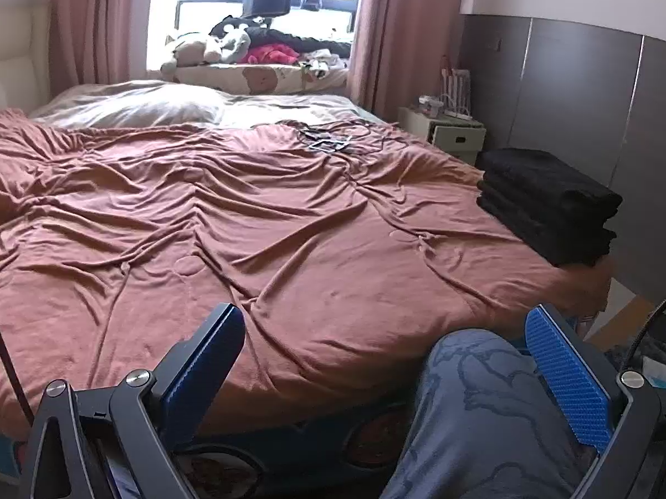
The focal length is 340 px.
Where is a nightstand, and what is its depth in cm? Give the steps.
Pixel: (460, 137)
Opposite edges: (403, 107), (482, 147)
Apparent span = sqrt((482 - 403)^2 + (147 - 107)^2) = 89 px
Actual span: about 53.1 cm
Depth = focal length * actual span / apparent span = 340 * 53.1 / 89 = 202.9 cm
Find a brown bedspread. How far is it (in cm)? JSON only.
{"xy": [112, 240], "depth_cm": 47.0}
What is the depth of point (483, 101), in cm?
199.6
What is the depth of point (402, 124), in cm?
203.4
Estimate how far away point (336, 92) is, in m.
1.942
